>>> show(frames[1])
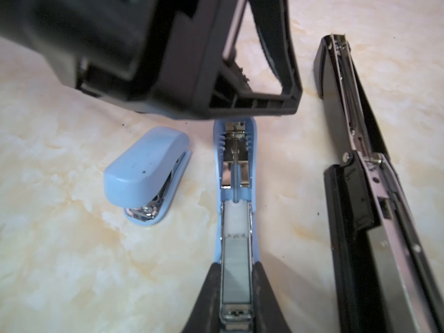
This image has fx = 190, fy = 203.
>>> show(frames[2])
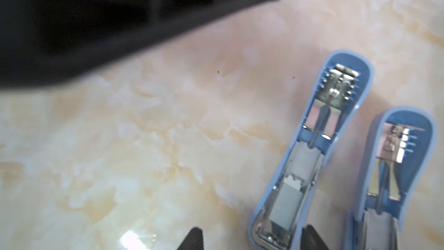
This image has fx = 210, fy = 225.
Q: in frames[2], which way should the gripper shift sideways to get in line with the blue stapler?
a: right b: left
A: a: right
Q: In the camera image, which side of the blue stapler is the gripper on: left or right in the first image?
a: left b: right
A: b: right
